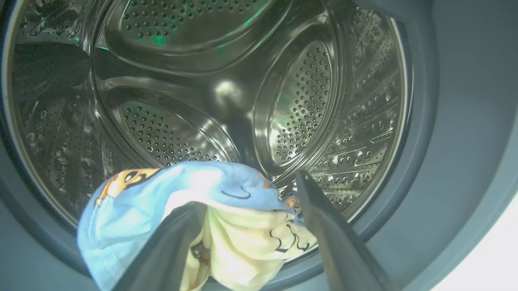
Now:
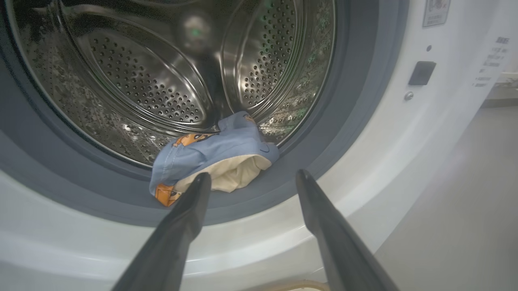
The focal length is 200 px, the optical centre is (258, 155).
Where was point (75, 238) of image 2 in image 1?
out of view
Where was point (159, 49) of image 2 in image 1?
[189, 113]
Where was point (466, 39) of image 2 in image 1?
out of view
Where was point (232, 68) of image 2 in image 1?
[264, 128]
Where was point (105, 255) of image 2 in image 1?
out of view
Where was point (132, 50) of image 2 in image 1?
[164, 117]
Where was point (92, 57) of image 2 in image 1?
[124, 126]
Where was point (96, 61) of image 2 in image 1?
[129, 129]
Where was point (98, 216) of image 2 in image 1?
out of view
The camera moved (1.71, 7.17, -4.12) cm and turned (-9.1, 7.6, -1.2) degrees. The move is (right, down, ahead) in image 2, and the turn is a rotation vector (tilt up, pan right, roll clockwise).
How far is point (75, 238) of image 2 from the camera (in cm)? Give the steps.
Same point in image 1: out of view, so can't triangulate
Depth: about 20.0 cm
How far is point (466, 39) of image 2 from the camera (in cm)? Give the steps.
Same point in image 1: out of view, so can't triangulate
Depth: about 15.8 cm
